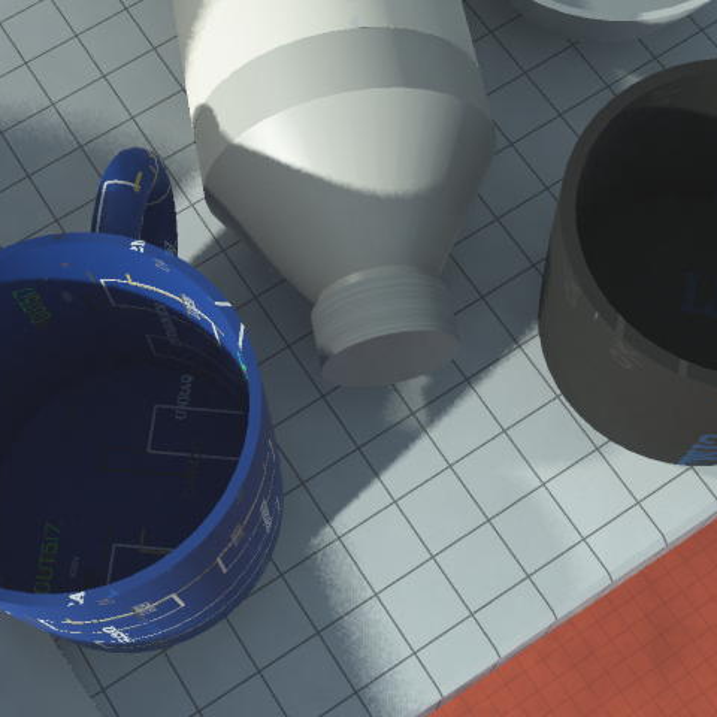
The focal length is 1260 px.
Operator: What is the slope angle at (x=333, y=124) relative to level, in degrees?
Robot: 35 deg
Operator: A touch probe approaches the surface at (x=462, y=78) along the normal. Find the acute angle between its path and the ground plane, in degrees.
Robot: 39 deg
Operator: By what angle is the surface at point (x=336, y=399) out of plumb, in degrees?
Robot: 90 deg
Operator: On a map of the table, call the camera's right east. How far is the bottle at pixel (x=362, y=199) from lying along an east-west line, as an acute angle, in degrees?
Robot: 79 deg
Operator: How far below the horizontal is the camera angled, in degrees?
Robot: 69 deg
